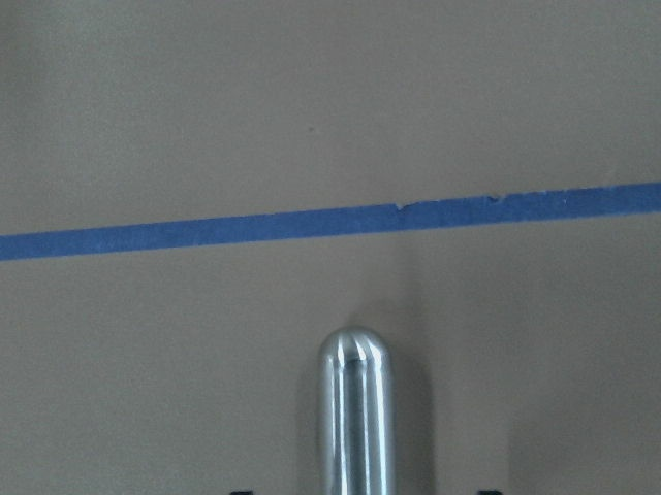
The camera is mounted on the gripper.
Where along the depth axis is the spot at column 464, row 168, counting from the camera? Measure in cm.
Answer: 16.5 cm or so.
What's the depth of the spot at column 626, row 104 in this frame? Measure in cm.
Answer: Looks like 15.8 cm.
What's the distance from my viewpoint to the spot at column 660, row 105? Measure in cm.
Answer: About 15.7 cm.
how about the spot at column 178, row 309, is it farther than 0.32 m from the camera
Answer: no
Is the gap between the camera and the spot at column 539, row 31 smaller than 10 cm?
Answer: no
